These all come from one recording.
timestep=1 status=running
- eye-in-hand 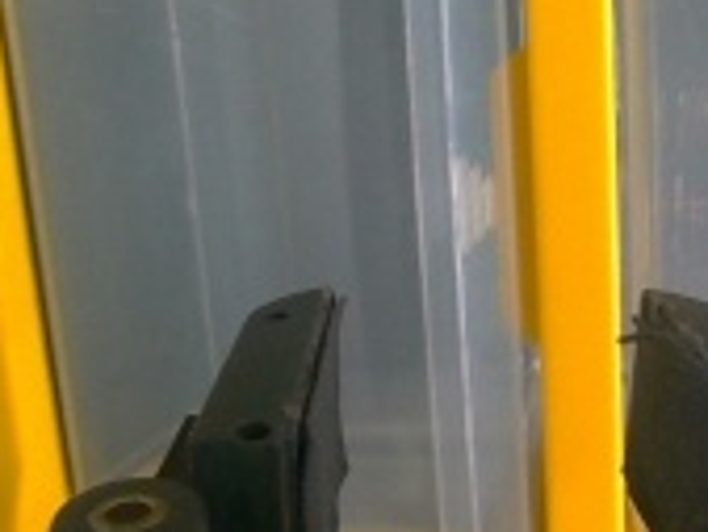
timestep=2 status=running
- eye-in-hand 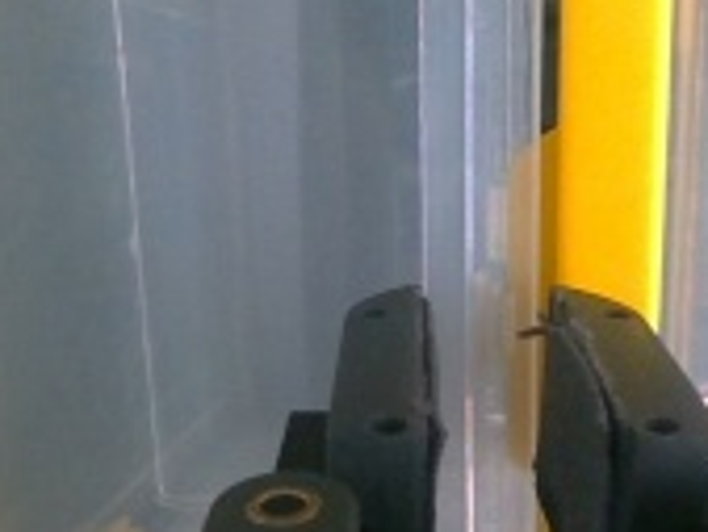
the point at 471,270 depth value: 9.0 cm
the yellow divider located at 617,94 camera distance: 8.7 cm
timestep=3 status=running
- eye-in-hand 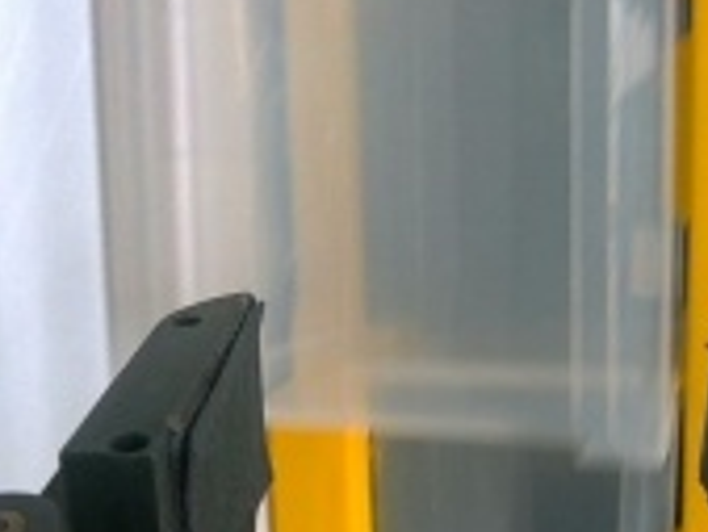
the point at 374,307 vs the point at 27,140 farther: the point at 374,307
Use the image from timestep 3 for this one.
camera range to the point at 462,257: 23.6 cm
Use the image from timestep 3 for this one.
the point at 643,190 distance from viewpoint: 21.7 cm
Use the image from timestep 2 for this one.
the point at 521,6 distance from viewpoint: 8.6 cm
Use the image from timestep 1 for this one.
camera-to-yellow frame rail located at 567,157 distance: 12.7 cm
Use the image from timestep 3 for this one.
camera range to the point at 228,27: 23.1 cm
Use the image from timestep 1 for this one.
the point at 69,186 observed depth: 15.3 cm
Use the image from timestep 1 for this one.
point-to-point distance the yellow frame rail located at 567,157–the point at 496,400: 3.7 cm
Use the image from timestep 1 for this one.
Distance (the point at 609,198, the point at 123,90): 7.7 cm
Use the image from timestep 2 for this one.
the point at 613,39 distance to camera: 8.6 cm
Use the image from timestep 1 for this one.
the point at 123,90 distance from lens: 14.9 cm
